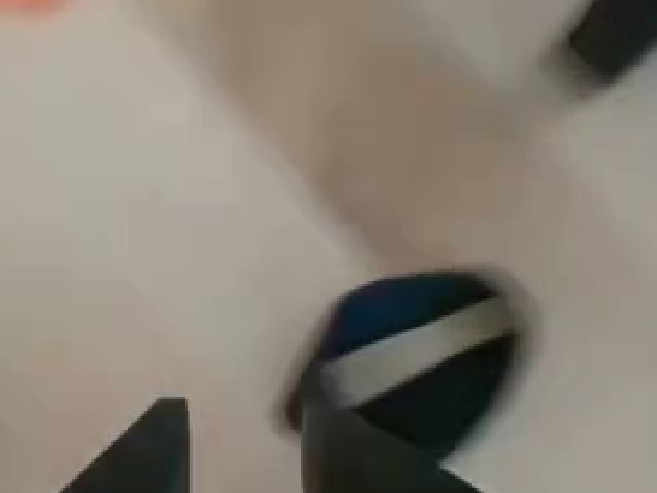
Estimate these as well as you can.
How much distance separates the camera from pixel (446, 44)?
7.5 inches
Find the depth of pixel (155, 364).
6.7 inches
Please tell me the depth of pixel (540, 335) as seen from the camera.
7.0 inches
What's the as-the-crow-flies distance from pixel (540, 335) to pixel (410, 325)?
1.1 inches
